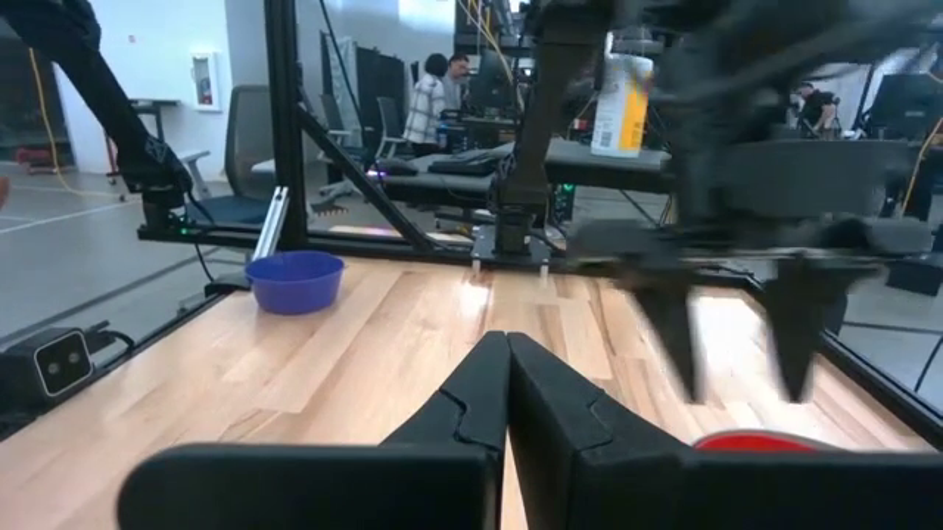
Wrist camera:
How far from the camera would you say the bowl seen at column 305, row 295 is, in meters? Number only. 0.560
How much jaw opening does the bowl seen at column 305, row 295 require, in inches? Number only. 3.9
